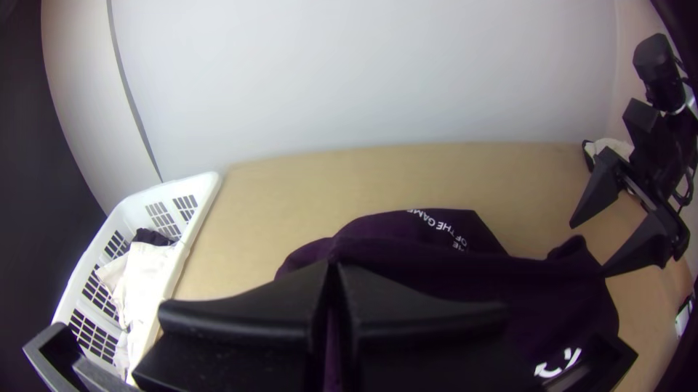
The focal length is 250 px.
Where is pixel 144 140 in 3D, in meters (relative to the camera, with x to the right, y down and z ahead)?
(-0.634, -0.205, 0.659)

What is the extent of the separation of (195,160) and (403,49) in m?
0.67

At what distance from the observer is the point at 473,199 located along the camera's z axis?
1.251ft

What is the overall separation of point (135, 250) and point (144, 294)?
0.501ft

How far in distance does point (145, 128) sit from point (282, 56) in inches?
20.29

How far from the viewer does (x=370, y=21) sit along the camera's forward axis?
1.498 feet

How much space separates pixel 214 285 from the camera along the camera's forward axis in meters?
0.31

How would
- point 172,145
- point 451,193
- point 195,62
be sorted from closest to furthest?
1. point 451,193
2. point 195,62
3. point 172,145

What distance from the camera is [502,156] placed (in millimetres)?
479

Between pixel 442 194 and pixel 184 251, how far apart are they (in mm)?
440

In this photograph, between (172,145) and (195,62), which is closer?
(195,62)

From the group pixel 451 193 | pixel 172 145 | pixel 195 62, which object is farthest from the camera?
pixel 172 145

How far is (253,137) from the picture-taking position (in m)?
0.66

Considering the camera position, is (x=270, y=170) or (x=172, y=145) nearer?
(x=270, y=170)

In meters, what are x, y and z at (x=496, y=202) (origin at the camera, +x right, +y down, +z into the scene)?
(0.287, 0.002, 0.368)

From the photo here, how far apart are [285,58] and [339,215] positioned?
40.2 cm

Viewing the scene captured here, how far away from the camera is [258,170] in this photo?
0.54m

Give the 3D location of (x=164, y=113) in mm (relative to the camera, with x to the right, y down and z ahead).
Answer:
(-504, -265, 603)

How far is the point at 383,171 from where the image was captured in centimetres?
47.3

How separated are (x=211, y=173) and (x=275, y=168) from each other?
0.493 feet

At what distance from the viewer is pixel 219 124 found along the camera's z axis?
2.069 feet

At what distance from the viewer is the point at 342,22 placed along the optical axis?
462 mm

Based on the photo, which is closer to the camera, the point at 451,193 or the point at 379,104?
the point at 451,193
